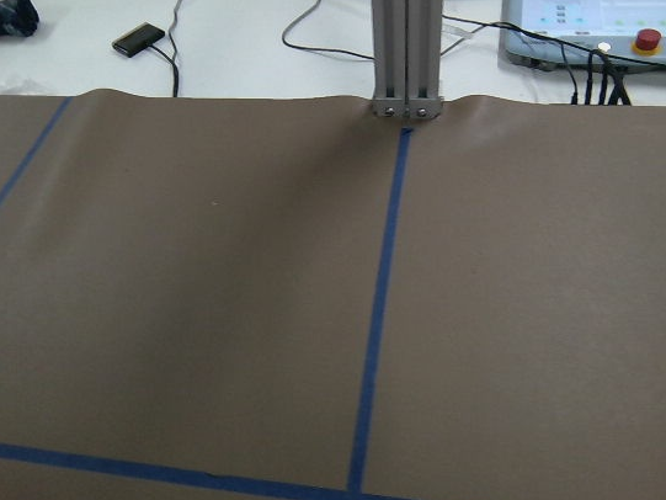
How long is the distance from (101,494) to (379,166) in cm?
35.4

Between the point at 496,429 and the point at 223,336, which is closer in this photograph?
the point at 496,429

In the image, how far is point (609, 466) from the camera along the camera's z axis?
36.1 centimetres

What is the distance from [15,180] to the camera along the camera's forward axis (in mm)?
599

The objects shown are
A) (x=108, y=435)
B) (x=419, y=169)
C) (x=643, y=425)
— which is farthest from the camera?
(x=419, y=169)

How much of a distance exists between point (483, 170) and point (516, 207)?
5.2 centimetres

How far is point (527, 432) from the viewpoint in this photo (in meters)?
0.380

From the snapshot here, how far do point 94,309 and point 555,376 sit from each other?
0.374 meters

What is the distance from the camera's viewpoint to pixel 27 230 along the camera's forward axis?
1.814ft

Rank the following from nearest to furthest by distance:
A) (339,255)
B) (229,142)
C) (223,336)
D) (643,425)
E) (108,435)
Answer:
(643,425)
(108,435)
(223,336)
(339,255)
(229,142)

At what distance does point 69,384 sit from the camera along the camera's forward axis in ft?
1.469

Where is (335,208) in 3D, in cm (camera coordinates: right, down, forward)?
(0.2, -3.8, 52.1)

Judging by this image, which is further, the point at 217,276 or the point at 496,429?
the point at 217,276

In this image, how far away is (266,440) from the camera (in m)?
0.401

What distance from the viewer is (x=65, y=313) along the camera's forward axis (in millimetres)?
490

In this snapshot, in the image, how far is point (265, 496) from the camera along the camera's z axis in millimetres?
378

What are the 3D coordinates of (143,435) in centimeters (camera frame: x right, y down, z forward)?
(-13.7, 13.4, 41.5)

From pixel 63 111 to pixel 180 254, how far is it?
0.278m

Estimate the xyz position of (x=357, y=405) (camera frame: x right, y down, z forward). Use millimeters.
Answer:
(18, 112, 407)

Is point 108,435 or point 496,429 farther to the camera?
point 108,435

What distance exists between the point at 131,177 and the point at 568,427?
457 mm

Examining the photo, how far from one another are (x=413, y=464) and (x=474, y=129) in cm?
33.0

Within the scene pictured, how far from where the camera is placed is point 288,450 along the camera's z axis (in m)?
0.395
